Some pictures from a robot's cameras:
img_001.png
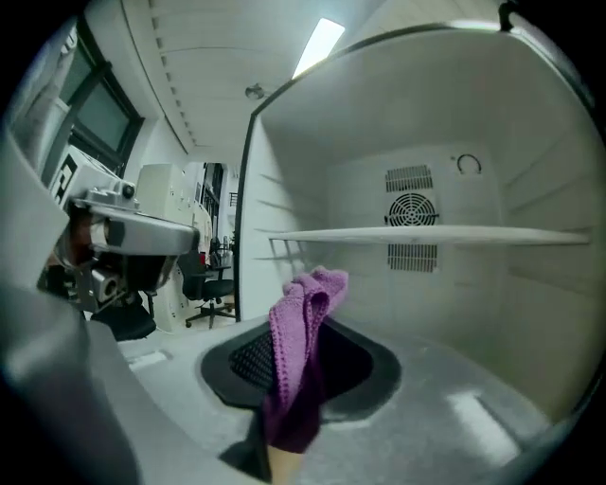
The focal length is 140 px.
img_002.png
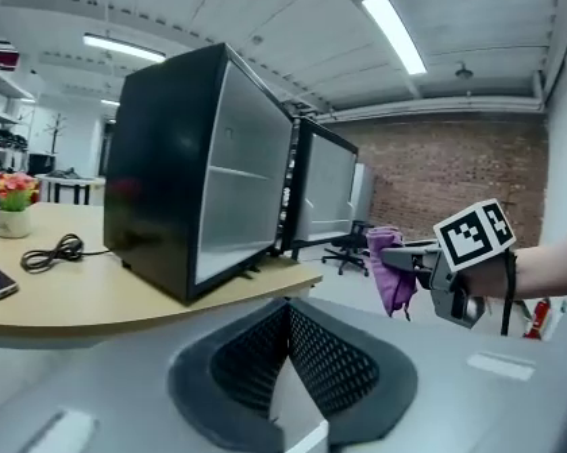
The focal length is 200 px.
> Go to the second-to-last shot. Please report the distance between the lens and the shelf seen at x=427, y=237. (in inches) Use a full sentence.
The estimated depth of the shelf seen at x=427, y=237 from the camera is 3.5 inches.
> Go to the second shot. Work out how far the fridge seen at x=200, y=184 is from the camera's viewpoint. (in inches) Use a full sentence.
The estimated depth of the fridge seen at x=200, y=184 from the camera is 12.6 inches.
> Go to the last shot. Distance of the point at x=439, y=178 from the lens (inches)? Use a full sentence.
The distance between the lens and the point at x=439, y=178 is 99.9 inches.
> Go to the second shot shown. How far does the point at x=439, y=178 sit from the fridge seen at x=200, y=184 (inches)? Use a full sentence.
distance from the fridge seen at x=200, y=184 to the point at x=439, y=178 is roughly 132.4 inches
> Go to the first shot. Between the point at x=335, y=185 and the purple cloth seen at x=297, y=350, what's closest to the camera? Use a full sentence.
Comparing the point at x=335, y=185 with the purple cloth seen at x=297, y=350, the nearer to the camera is the purple cloth seen at x=297, y=350.
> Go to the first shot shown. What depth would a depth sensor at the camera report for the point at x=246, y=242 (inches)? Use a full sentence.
Relative to the camera, the point at x=246, y=242 sits at a depth of 7.1 inches.
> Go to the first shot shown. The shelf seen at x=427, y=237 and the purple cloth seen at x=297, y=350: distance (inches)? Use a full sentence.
The 3D distance between the shelf seen at x=427, y=237 and the purple cloth seen at x=297, y=350 comes to 4.8 inches.
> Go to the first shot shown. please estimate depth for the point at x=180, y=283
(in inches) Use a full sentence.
The distance from the camera to the point at x=180, y=283 is 54.8 inches.
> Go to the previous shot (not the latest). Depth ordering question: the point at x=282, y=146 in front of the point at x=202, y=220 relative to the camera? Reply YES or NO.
YES
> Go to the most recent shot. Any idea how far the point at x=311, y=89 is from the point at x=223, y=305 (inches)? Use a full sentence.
A straight line from the point at x=311, y=89 to the point at x=223, y=305 would be 156.1 inches long.
